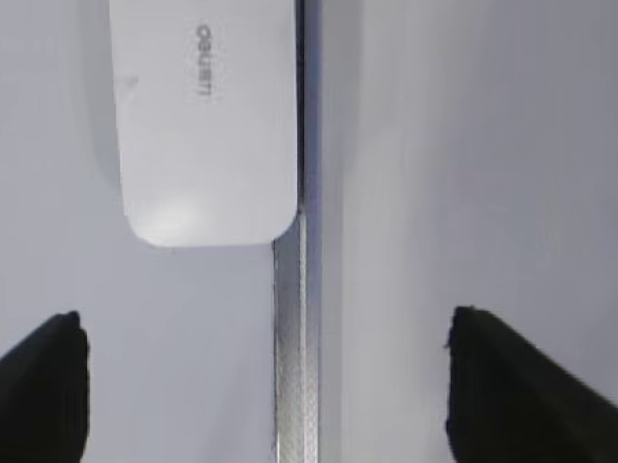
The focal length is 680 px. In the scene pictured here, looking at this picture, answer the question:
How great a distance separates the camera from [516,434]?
9.6 centimetres

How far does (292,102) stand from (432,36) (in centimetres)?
8.1

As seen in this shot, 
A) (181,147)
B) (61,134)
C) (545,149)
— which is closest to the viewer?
(181,147)

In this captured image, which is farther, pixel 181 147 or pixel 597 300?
pixel 597 300

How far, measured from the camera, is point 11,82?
0.835ft

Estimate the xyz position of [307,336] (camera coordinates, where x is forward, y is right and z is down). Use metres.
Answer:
(0.290, -0.001, 0.045)

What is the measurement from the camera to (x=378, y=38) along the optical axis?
0.902 ft

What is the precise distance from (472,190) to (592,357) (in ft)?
0.31

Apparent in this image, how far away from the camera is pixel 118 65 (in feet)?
0.73

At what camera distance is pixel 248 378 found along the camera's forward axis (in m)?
0.28

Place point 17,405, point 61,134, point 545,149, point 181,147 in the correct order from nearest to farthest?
point 17,405 < point 181,147 < point 61,134 < point 545,149

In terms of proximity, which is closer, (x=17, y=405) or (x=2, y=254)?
(x=17, y=405)

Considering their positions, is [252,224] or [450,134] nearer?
[252,224]

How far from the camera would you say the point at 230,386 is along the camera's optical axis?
283mm

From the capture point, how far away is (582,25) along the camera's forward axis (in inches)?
11.23

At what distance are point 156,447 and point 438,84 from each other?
19.0 centimetres

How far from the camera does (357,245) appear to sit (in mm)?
288

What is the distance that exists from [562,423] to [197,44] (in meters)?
0.18

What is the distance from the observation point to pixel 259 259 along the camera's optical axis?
0.28 m

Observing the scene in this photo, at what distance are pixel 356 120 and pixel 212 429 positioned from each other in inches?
5.58

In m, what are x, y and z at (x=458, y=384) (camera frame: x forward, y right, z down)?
(0.118, 0.025, 0.026)

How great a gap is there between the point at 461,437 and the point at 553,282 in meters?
0.20

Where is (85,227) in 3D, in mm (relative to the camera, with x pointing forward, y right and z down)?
(266, -89, -2)
